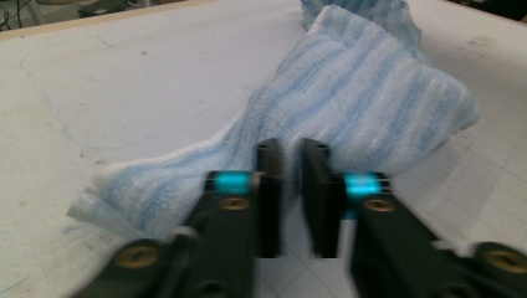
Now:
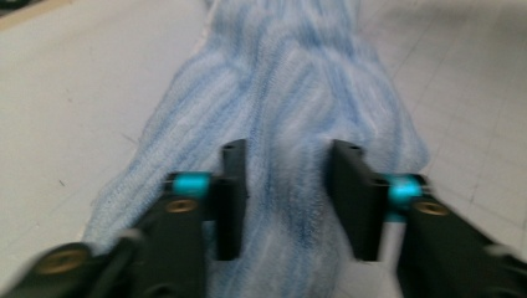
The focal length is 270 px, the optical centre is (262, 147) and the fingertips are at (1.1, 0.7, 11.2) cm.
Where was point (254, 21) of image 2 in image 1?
[356, 22]
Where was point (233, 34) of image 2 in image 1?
[339, 26]
